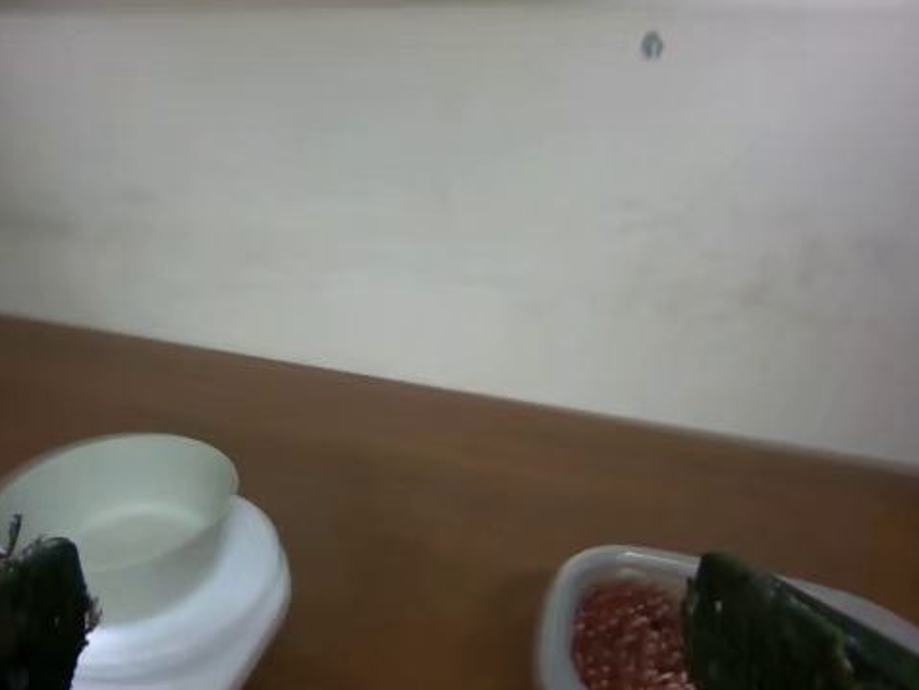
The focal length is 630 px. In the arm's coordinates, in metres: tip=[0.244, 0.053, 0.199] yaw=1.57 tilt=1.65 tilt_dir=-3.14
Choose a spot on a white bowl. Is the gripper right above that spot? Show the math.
White bowl: at (126, 493)
Where the gripper would land: below the image
Gap right in the image: about -0.162 m
Gap up in the image: about 0.247 m
Image right, in the arm's axes = (cos(yaw), sin(yaw)) = (cos(1.57), sin(1.57)) = (0.001, 1.000)
Image up, in the arm's axes = (-sin(yaw), cos(yaw)) = (-1.000, 0.001)
Move = gap right * image right + gap up * image up = -0.162 * (0.001, 1.000) + 0.247 * (-1.000, 0.001) = (-0.247, -0.162) m
Goal = tip + move = (0.244, 0.053) + (-0.247, -0.162) = (-0.003, -0.109) m
Distance to move = sqrt((-0.247)^2 + (-0.162)^2) = 0.295 m
Lined up (within 0.02 m)? 0.295 >= 0.02, so no
